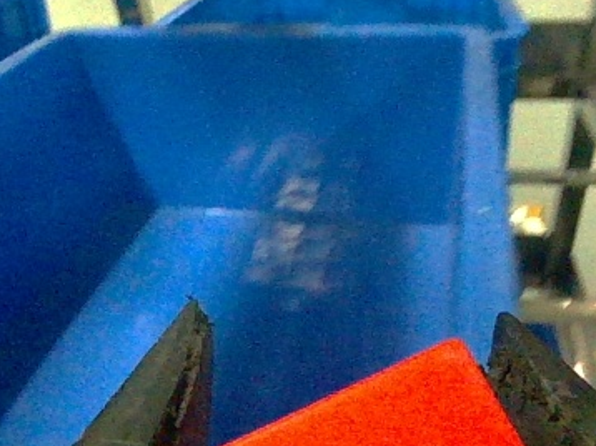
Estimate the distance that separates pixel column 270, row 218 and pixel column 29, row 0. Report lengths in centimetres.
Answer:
approximately 59.6 centimeters
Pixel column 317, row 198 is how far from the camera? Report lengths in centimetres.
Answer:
approximately 57.6 centimeters
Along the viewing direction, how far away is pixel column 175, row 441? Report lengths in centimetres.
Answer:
approximately 7.1 centimeters
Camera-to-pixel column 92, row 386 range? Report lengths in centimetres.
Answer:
approximately 44.7 centimeters
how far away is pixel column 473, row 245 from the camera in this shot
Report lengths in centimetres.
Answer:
approximately 25.7 centimeters
